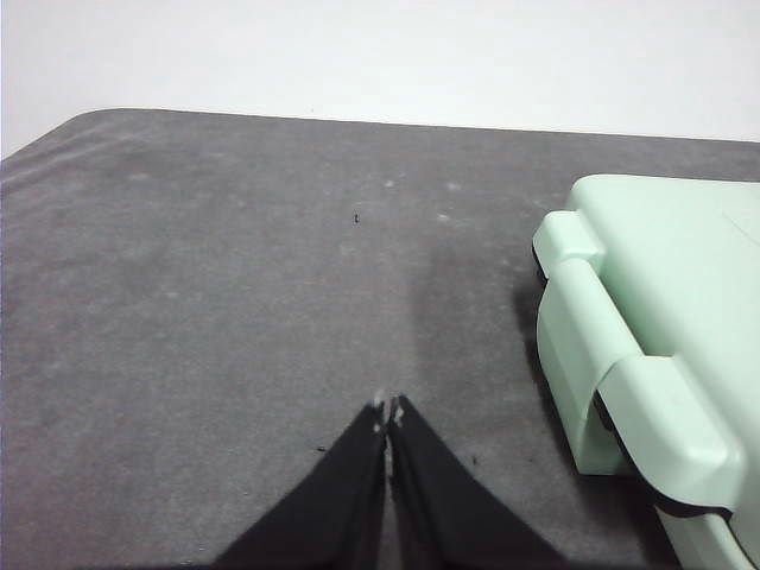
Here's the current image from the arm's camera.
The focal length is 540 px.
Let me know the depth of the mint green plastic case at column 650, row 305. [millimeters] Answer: 229 millimeters from the camera.
